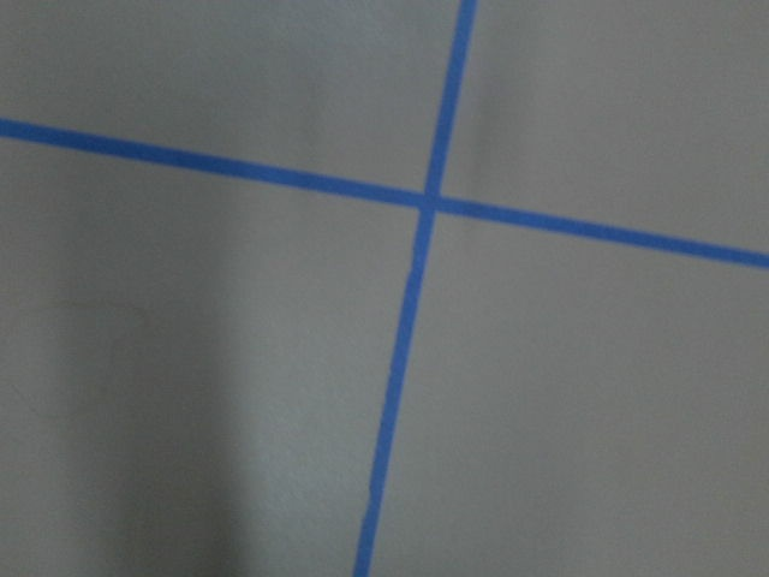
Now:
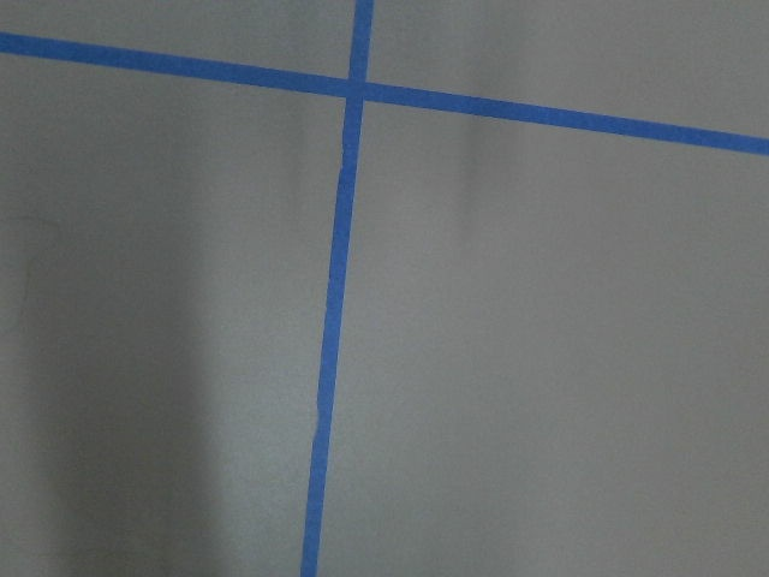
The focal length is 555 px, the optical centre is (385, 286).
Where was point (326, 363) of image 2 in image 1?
[382, 452]
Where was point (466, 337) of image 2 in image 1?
[516, 433]
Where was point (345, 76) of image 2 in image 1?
[421, 190]
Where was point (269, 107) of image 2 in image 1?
[348, 214]
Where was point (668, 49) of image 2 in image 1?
[720, 175]
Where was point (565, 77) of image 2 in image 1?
[622, 197]
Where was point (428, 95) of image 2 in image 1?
[495, 208]
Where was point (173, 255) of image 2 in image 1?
[248, 345]
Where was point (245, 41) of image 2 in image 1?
[331, 153]
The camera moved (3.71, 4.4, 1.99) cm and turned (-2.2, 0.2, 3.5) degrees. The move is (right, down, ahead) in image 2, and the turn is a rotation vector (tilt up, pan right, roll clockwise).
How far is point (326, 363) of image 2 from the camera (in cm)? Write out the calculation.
Match in image 1: (382, 452)
Lens distortion: small
Corrected for the turn = (382, 452) rotated by (2.2, -0.2, -3.5) degrees = (389, 429)
Disparity in y = 429 − 363 = 66 px
Pixels from centre = 429 − 286 = 143 px
Depth = (focal length × move down − pixels from centre × move ahead) ÷ disparity = (555 × 4.4 − 143 × 1.99) ÷ 66 = (2442 − 284.57) ÷ 66 = 2157.43 ÷ 66 = 32.7 cm
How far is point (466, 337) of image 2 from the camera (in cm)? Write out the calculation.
Match in image 1: (516, 433)
Lens distortion: small
Corrected for the turn = (516, 433) rotated by (2.2, -0.2, -3.5) degrees = (521, 402)
Disparity in y = 402 − 337 = 65 px
Pixels from centre = 402 − 286 = 116 px
Depth = (focal length × move down − pixels from centre × move ahead) ÷ disparity = (555 × 4.4 − 116 × 1.99) ÷ 65 = (2442 − 230.84) ÷ 65 = 2211.16 ÷ 65 = 34.0 cm
